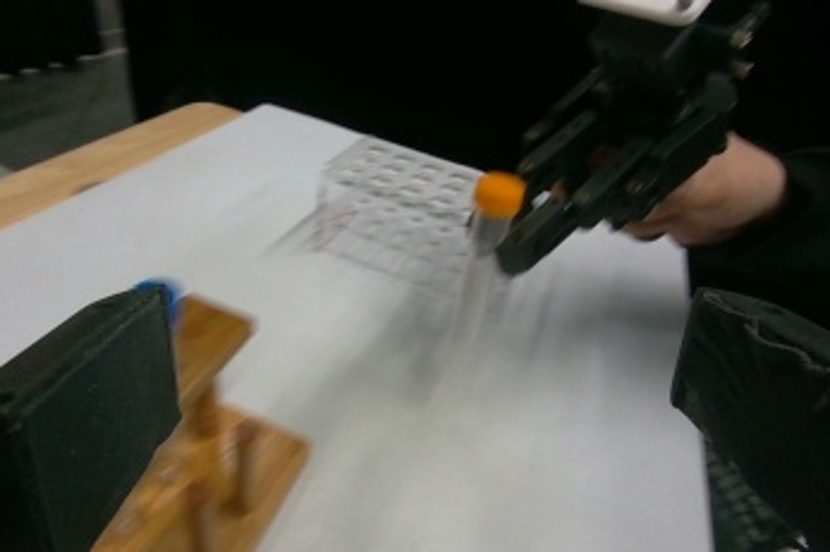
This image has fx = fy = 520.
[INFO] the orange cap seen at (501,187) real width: 0.02 m
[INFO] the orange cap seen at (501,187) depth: 0.23 m
